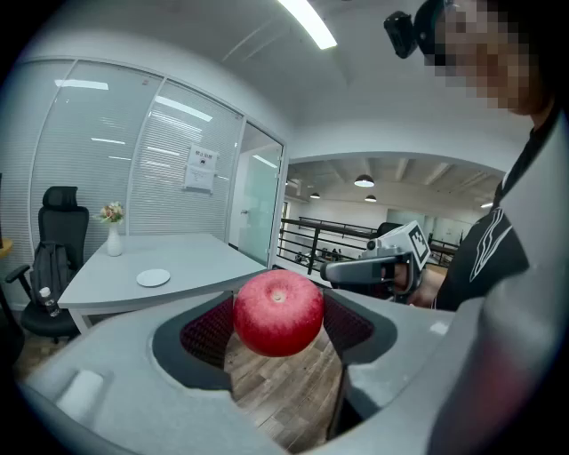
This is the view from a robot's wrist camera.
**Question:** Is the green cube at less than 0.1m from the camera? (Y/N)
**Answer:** green cube not visible

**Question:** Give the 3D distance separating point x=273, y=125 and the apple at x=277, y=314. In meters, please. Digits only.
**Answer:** 2.59

